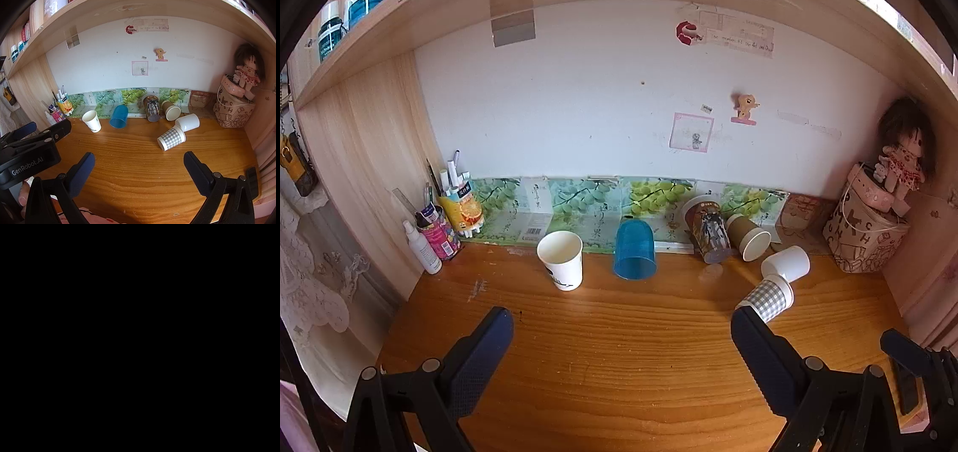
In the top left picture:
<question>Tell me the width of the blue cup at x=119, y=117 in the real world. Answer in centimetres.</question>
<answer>about 7.0 centimetres</answer>
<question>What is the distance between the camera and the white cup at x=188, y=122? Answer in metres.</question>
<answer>about 0.392 metres</answer>
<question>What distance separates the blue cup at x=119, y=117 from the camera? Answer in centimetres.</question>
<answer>about 43.9 centimetres</answer>
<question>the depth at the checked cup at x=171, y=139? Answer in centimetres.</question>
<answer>about 34.1 centimetres</answer>
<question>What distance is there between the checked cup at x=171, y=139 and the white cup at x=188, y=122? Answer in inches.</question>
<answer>about 4.5 inches</answer>
